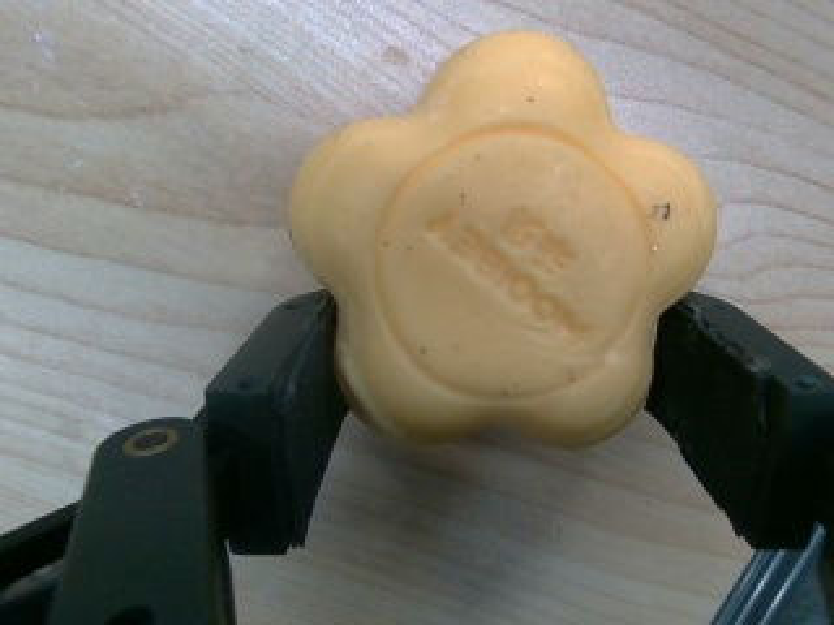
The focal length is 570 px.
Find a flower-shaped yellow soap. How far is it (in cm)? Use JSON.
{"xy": [501, 225], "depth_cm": 6.8}
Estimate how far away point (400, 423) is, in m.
0.076
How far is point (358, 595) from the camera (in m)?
0.125
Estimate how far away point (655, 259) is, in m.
0.072
